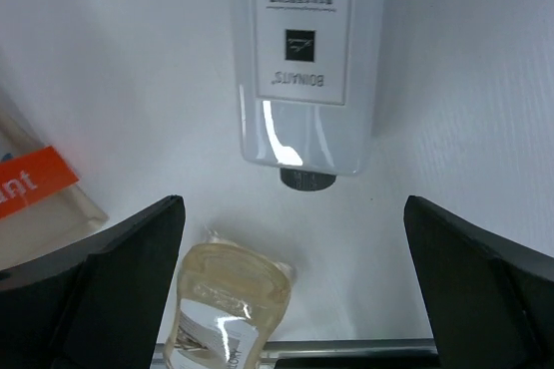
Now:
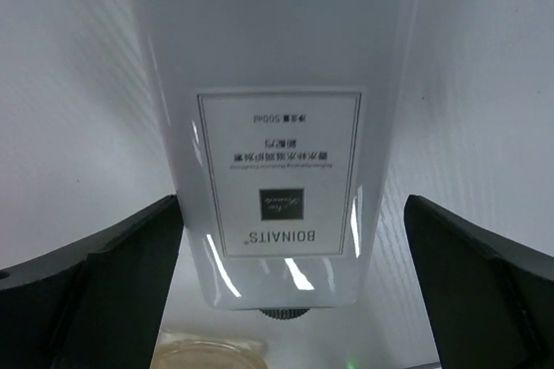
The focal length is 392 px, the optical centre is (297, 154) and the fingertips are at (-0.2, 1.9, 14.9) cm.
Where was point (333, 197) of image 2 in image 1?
[337, 43]
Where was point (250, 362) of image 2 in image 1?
[278, 283]
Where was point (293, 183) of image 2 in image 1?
[308, 25]
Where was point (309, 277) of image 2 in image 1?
[319, 130]
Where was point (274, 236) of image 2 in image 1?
[293, 78]
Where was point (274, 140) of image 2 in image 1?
out of view
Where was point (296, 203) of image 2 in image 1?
[310, 45]
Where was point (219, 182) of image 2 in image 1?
[258, 22]
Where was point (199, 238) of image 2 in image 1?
[242, 81]
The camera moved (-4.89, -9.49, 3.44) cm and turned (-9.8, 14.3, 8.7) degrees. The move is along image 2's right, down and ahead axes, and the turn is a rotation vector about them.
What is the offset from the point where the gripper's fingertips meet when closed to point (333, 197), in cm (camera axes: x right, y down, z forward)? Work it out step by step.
In image 1: (337, 43)
Lens distortion: small
Corrected for the turn = (337, 43) rotated by (9.8, -14.3, -8.7) degrees = (214, -33)
Parallax in y = -33 − 197 = -230 px
Pixels from centre = -33 − 154 = -187 px
Depth = (focal length × move down − pixels from centre × move ahead) ÷ parallax = (392 × (-9.49) − (-187) × 3.44) ÷ (-230) = (-3720.08 − (-643.28)) ÷ (-230) = -3076.8 ÷ (-230) = 13.4 cm
Right of the camera = (x − centre x) × depth ÷ focal length = (333 − 297) × 13.4 ÷ 392 = 1.2 cm
Down from the camera = (y − centre y) × depth ÷ focal length = (197 − 154) × 13.4 ÷ 392 = 1.5 cm
Offset = (right, down, depth) − fingertips = (1.2, 1.5, 13.4) − (-0.2, 1.9, 14.9) = (1.4, -0.4, -1.5) cm
Between the fingers? maybe
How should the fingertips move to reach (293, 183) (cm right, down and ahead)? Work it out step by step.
In image 1: (308, 25)
Lens distortion: small
Corrected for the turn = (308, 25) rotated by (9.8, -14.3, -8.7) degrees = (178, -53)
Parallax in y = -53 − 183 = -236 px
Pixels from centre = -53 − 154 = -207 px
Depth = (focal length × move down − pixels from centre × move ahead) ÷ parallax = (392 × (-9.49) − (-207) × 3.44) ÷ (-236) = (-3720.08 − (-712.08)) ÷ (-236) = -3008 ÷ (-236) = 12.7 cm
Right of the camera = (x − centre x) × depth ÷ focal length = (293 − 297) × 12.7 ÷ 392 = -0.1 cm
Down from the camera = (y − centre y) × depth ÷ focal length = (183 − 154) × 12.7 ÷ 392 = 0.9 cm
Offset = (right, down, depth) − fingertips = (-0.1, 0.9, 12.7) − (-0.2, 1.9, 14.9) = (0.1, -1.0, -2.2) cm
Between the fingers? no
